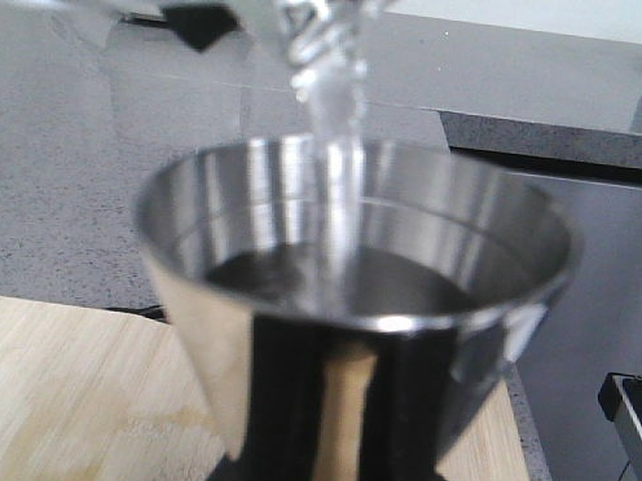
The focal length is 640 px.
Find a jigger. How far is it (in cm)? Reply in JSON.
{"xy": [338, 401], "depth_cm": 5.6}
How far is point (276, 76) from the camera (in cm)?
77.0
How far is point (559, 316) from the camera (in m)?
0.856
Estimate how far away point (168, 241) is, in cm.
7.9
